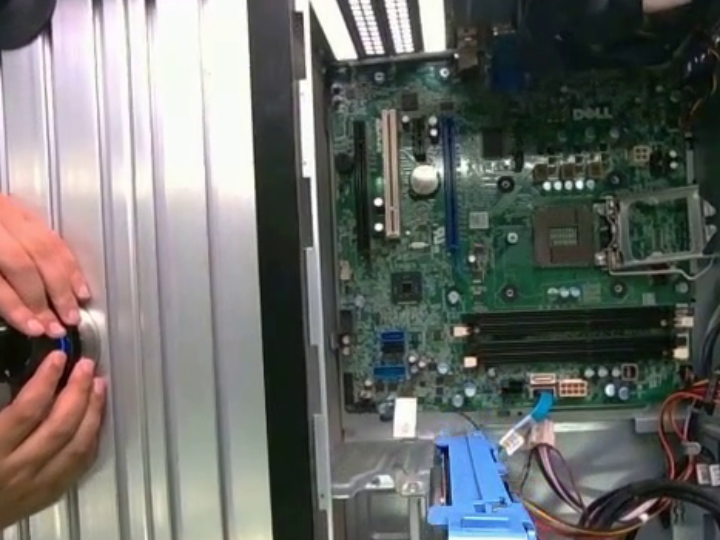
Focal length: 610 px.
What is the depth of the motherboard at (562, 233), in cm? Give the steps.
True span ≈ 24.7 cm
Endpoints: (338, 239), (711, 230)
Apparent span = √((711 - 338)² + (239 - 230)²) = 373 px
Distance from the camera = focal length · true span / apparent span = 610 · 24.7 / 373 = 40.4 cm
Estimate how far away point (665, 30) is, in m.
0.33
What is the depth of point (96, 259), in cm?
45.2
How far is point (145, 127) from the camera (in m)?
0.45
